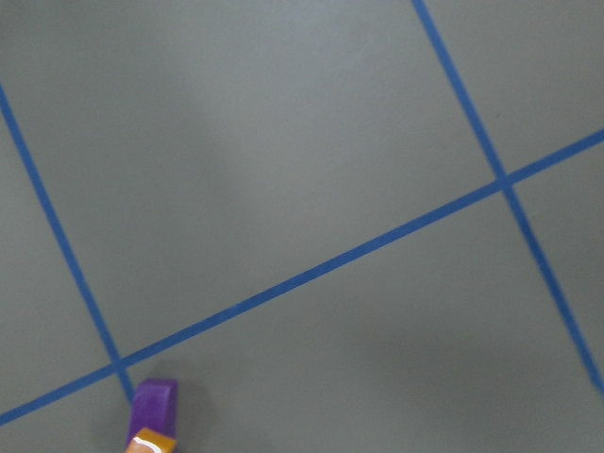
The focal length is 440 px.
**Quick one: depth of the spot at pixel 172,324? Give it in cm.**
Around 41.4 cm.

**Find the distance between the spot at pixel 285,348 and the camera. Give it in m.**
Around 0.405 m.

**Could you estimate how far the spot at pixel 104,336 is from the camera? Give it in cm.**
Around 41.8 cm.

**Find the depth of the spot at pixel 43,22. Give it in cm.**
Around 43.0 cm.

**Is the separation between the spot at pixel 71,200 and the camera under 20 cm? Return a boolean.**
False

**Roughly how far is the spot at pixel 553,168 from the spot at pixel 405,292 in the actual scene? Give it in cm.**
Around 17.3 cm.

